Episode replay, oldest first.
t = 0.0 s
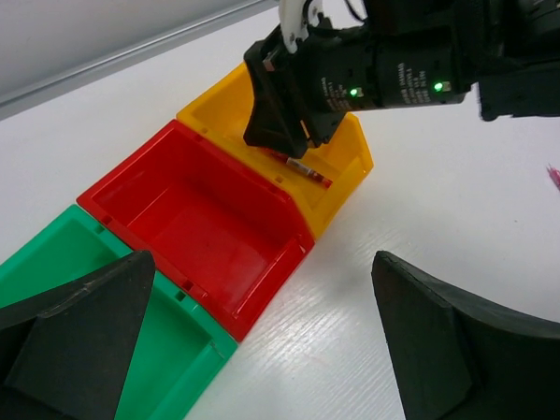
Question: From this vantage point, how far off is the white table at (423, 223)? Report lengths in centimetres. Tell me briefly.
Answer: About 41.8 centimeters from the camera.

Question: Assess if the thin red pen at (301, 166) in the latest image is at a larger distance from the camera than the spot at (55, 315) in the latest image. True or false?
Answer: True.

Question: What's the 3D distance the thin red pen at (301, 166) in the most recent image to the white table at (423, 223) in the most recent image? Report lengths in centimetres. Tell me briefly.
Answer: About 15.3 centimeters apart.

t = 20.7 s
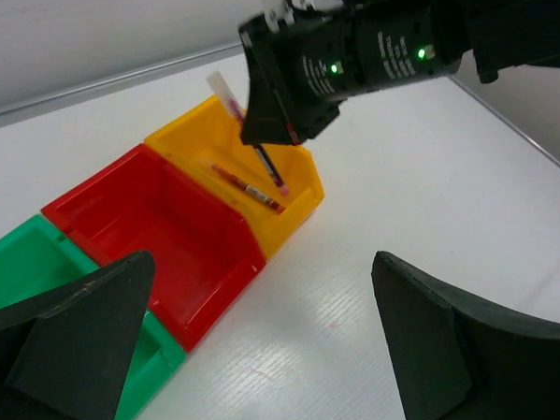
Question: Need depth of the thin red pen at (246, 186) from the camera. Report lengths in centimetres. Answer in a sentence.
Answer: The camera is 46.0 centimeters from the thin red pen at (246, 186).

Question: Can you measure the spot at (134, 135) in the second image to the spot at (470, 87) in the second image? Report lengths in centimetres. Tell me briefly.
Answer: Approximately 66.6 centimeters.

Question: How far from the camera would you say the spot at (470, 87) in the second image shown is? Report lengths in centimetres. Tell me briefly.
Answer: Somewhere near 75.8 centimeters.

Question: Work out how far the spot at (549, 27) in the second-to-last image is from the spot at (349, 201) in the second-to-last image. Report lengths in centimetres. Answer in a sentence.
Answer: The distance is about 26.2 centimeters.

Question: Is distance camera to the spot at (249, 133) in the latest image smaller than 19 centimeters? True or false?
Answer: False.

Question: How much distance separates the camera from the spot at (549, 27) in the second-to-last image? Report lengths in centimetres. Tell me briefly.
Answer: 17.5 centimeters.

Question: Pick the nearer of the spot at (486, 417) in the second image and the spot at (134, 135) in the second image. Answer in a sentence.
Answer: It looks like the spot at (486, 417) in the second image is nearer.

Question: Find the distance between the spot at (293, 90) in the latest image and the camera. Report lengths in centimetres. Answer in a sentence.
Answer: It's roughly 27.8 centimeters from the lens.

